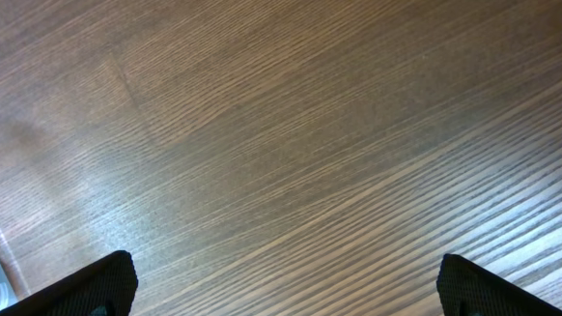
Of the spot at pixel (528, 100) and the spot at pixel (26, 230), the lower depth value goes to the spot at pixel (528, 100).
The depth of the spot at pixel (57, 162) is 29 centimetres.
The estimated depth of the spot at pixel (432, 205) from the camera is 27 centimetres.
Measured point to point, the spot at pixel (371, 119) and the spot at pixel (432, 205) are 9 centimetres apart.
